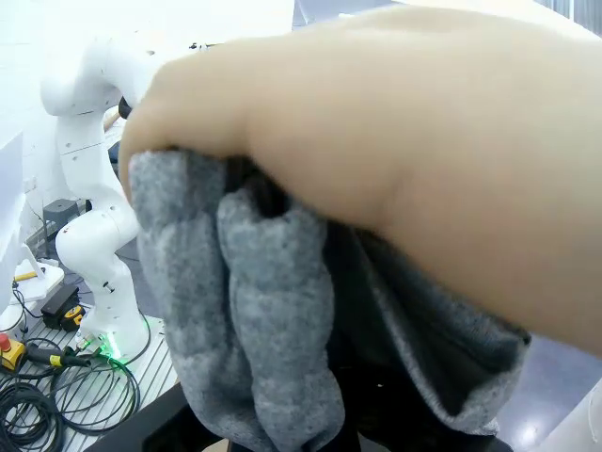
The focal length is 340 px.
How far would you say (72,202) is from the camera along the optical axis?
7.732 ft

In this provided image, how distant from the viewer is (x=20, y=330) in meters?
0.721

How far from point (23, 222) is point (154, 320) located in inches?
22.26

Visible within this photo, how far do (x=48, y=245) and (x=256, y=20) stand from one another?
10.774 feet

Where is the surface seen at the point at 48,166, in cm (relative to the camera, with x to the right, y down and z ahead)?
(-232.8, -64.2, 249.9)

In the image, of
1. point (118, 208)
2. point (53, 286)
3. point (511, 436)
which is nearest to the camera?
point (118, 208)

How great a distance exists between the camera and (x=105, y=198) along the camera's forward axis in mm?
662

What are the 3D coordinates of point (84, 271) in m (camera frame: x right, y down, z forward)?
(-0.457, 0.075, 0.619)

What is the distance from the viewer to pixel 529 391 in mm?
1593

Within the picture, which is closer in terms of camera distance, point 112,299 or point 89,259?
point 89,259

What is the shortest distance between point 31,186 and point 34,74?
3.238 ft

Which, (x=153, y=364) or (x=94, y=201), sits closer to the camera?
(x=94, y=201)

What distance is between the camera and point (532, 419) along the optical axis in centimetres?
140.0

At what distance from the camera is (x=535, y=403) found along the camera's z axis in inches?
59.29

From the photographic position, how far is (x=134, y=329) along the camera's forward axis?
78.3 centimetres

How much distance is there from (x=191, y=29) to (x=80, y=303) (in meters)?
3.730

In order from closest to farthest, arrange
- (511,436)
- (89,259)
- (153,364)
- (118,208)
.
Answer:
1. (89,259)
2. (118,208)
3. (153,364)
4. (511,436)

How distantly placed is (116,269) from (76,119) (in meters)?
0.340

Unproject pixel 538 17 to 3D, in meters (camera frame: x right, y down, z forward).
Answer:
(2.865, -2.631, 2.756)

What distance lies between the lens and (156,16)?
331.8cm

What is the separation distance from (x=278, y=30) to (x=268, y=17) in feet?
0.689

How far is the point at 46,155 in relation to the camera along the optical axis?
2447mm

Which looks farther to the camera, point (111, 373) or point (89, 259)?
point (111, 373)
